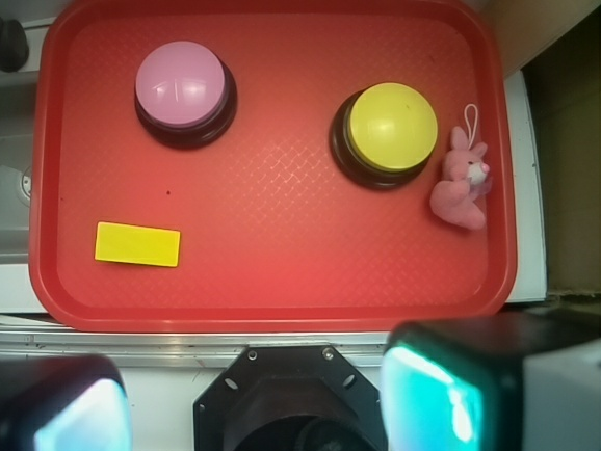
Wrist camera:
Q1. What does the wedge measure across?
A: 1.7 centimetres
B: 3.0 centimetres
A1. B

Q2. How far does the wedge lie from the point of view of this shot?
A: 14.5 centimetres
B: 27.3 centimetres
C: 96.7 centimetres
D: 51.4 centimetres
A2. B

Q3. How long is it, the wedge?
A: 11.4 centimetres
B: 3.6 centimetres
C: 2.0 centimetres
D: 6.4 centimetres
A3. D

